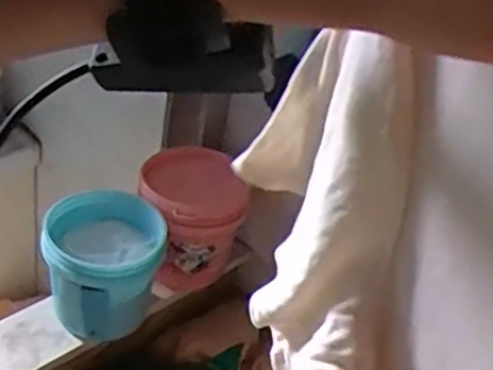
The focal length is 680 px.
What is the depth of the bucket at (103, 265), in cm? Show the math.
Endpoints: (103, 190), (103, 341)
True size ≈ 15.7 cm
Size in the image = 341 - 190 = 151 px
Distance = focal length * true size / size in the image = 680 * 15.7 / 151 = 70.7 cm
